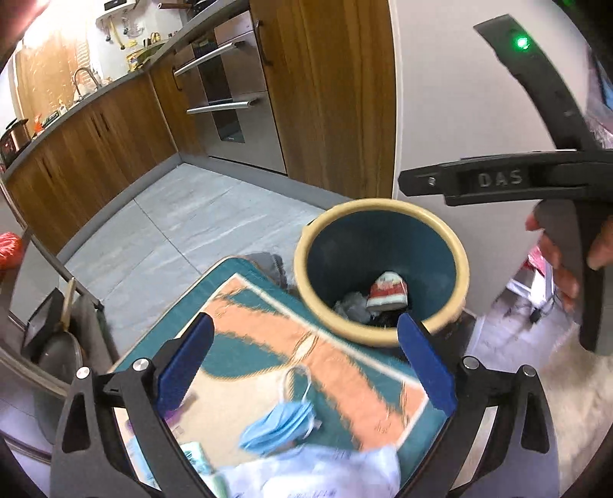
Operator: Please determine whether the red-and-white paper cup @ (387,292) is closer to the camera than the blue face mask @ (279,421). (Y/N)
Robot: N.
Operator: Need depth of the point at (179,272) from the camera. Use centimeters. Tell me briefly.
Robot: The range from the camera to the point at (179,272) is 72.7 centimeters.
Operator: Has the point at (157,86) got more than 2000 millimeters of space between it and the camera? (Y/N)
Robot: N.
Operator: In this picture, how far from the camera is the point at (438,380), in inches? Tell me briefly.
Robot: The point at (438,380) appears at a camera distance of 2.6 inches.
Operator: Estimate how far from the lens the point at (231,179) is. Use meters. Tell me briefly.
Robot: The point at (231,179) lies at roughly 1.100 meters from the camera.
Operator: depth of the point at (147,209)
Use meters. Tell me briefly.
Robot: The z-distance from the camera to the point at (147,209) is 1.091 meters.
